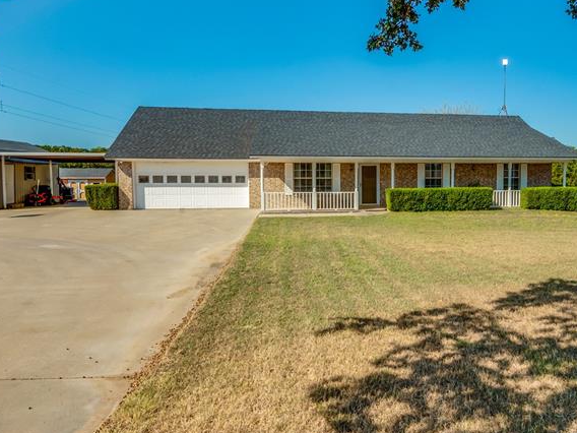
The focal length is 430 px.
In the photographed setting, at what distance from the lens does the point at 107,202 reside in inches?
851

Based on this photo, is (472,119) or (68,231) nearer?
(68,231)

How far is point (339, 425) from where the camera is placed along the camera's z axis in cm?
280

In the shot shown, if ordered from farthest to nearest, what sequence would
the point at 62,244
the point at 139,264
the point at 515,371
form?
the point at 62,244 → the point at 139,264 → the point at 515,371

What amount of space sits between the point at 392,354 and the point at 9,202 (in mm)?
24243

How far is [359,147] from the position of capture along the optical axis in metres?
19.4

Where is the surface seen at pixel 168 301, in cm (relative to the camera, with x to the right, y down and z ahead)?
(-150, 112, 620)

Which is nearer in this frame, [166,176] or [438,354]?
[438,354]

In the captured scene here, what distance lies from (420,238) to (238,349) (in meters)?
7.90

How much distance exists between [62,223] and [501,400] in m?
16.4

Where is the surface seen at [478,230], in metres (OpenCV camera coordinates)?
(5.93, 0.43, 12.39)

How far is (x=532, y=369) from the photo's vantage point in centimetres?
328

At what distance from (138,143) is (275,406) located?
68.6ft

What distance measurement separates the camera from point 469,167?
1941 centimetres

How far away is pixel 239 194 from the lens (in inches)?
857

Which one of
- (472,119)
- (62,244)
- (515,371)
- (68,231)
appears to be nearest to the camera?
(515,371)

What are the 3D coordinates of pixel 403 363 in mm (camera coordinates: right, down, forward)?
(1026, 1279, 3639)

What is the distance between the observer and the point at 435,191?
1757 centimetres

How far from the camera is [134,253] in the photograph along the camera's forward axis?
32.9 ft

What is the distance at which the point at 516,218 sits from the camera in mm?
15236

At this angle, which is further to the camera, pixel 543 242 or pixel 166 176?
pixel 166 176

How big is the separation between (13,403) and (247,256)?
18.5 ft

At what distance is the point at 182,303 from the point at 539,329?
4420 mm
